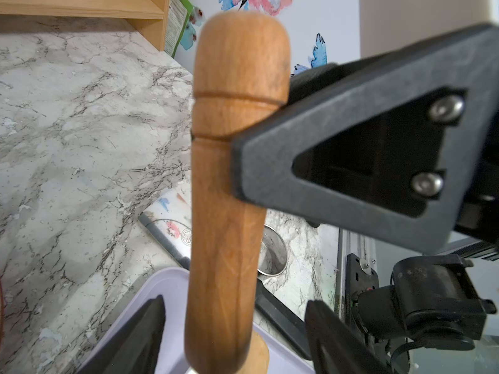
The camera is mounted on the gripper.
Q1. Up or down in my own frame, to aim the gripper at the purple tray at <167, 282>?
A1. down

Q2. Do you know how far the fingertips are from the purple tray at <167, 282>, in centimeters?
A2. 16.3 centimeters

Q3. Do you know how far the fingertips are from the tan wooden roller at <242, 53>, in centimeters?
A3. 9.3 centimeters

